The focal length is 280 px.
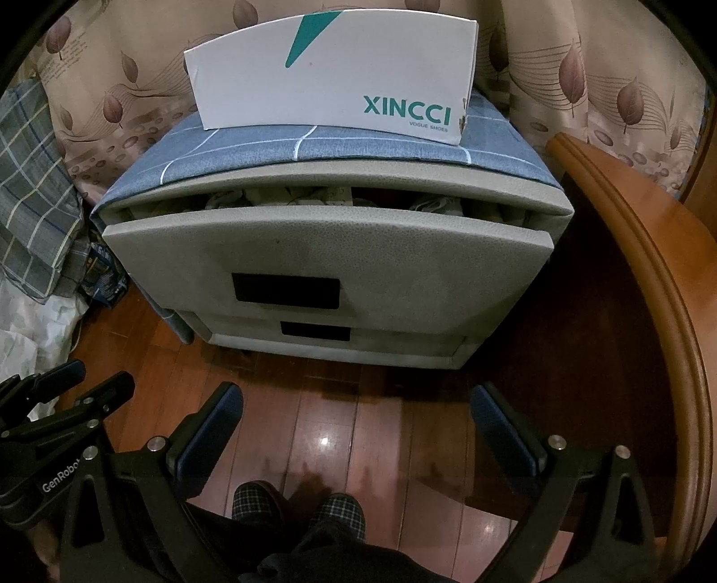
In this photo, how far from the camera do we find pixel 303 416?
514mm

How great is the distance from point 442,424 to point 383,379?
154mm

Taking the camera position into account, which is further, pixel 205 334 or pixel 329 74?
pixel 205 334

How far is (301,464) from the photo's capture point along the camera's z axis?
462 mm

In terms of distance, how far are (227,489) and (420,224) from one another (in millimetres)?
583

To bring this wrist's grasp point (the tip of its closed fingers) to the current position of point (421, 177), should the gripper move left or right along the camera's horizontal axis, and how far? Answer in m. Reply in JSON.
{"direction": "right", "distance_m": 0.042}

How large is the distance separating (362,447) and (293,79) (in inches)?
22.28

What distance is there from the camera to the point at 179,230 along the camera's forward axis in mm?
195

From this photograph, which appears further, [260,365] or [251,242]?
[260,365]

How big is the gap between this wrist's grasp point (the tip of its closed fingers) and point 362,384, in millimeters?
439

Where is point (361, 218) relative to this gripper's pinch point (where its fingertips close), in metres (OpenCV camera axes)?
(0.002, -0.094, 0.052)

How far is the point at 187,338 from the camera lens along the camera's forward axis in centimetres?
48.0

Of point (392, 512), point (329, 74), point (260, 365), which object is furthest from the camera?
point (260, 365)

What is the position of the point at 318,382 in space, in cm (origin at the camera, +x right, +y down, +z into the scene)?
(-8.1, 16.2, 55.2)

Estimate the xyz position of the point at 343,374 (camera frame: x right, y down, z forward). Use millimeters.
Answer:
(-30, 145, 562)

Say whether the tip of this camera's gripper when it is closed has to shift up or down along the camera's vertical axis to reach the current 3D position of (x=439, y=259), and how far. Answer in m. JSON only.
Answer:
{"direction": "up", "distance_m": 0.070}

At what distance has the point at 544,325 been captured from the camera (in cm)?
30.0

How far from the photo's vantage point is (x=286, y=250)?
210 mm

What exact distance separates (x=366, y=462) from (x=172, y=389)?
1.556 ft

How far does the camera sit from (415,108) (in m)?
0.18

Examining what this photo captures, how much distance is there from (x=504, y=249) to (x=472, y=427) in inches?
17.49

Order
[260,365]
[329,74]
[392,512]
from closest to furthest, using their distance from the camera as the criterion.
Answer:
[329,74] → [392,512] → [260,365]

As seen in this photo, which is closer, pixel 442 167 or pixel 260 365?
pixel 442 167

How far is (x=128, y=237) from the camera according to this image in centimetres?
20.4

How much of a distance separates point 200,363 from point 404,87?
65.4 cm

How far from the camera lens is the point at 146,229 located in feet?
0.64

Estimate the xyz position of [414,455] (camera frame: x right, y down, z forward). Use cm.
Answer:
(11.0, 29.1, 46.9)
